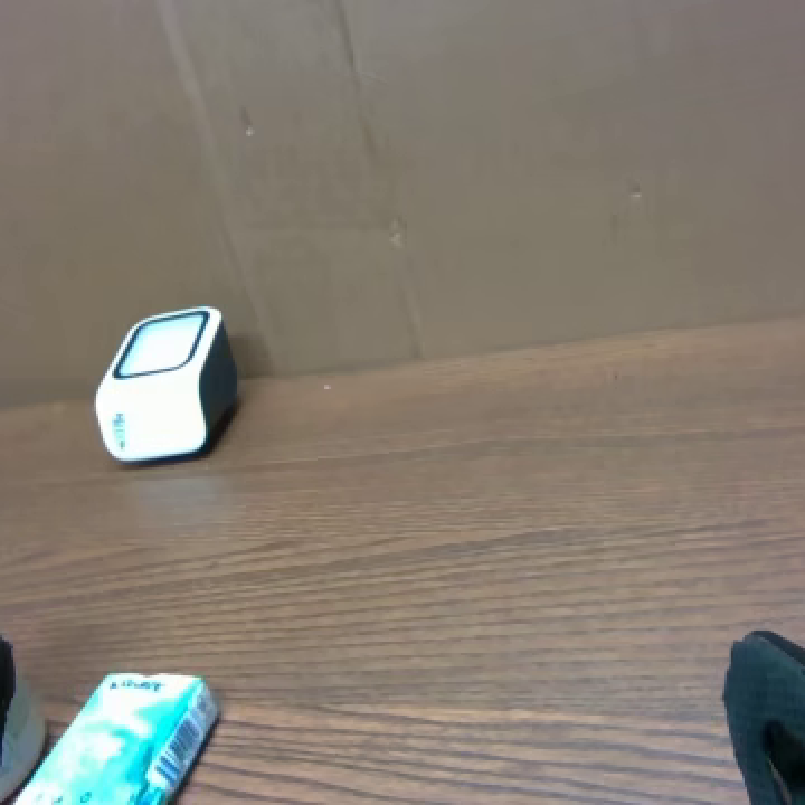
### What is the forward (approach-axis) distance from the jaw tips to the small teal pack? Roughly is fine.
14 centimetres

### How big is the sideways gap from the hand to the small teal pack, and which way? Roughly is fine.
left: 10 centimetres

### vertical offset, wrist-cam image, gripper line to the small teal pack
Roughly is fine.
down: 18 centimetres

